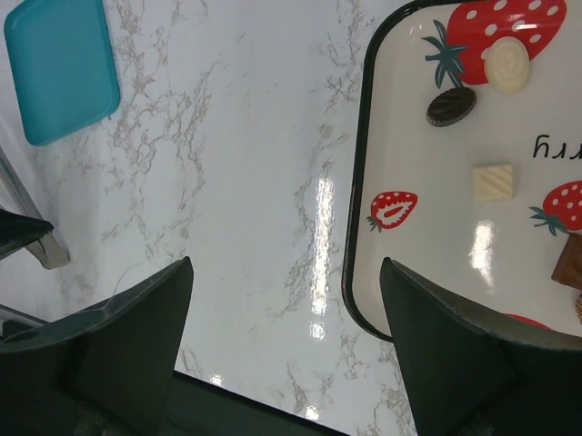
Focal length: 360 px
gripper pushed 4 centimetres where it points... still short of the brown block?
Options: No | Yes
=> Yes
right of the claw: the strawberry-print tray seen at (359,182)?
Options: No | Yes
=> Yes
Along the direction of approach, how far does the whitish round lie ahead of the tips?
Options: 10.7 centimetres | 15.4 centimetres
=> 15.4 centimetres
What's the fingertip-to-target distance if the target is the whitish square?
Options: 18.3 centimetres | 11.3 centimetres | 47.9 centimetres | 29.6 centimetres
=> 18.3 centimetres
How far does the arm still need to advance before the fingertips are even with the strawberry-print tray?
Options: 5.6 centimetres | 8.6 centimetres | 19.9 centimetres | 13.1 centimetres
=> 13.1 centimetres
How far is the brown block laterally from where the fingertips are?
Options: right by 19.1 centimetres | left by 19.1 centimetres
=> right by 19.1 centimetres
